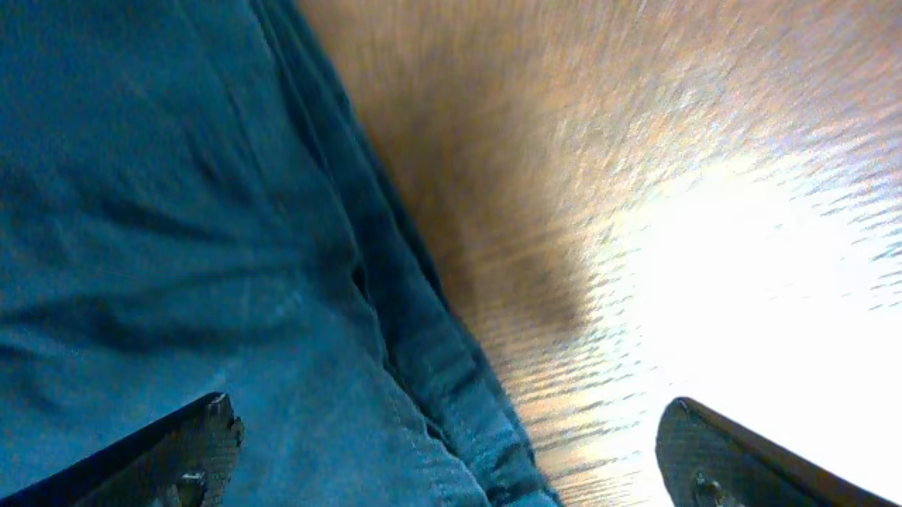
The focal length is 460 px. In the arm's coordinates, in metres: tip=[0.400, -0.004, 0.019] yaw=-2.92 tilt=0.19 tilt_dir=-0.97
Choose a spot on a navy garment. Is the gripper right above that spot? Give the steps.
Navy garment: pixel (217, 265)
Going straight down, the gripper lands at: (454, 357)
Gap right in the picture ≈ -0.063 m
Gap up in the picture ≈ 0.024 m
Picture right, in the arm's axes = (cos(yaw), sin(yaw)) = (cos(-2.92), sin(-2.92)) = (-0.976, -0.220)
Picture up, in the arm's axes = (-sin(yaw), cos(yaw)) = (0.220, -0.976)
Move = gap right × picture right + gap up × picture up = -0.063 × (-0.976, -0.220) + 0.024 × (0.220, -0.976) = (0.067, -0.010) m
New position = tip + move = (0.400, -0.004) + (0.067, -0.010) = (0.467, -0.014) m
Length of the move = √(0.067² + (-0.010)²) = 0.068 m
Lined up (within 0.02 m)? 0.068 ≥ 0.02, so no
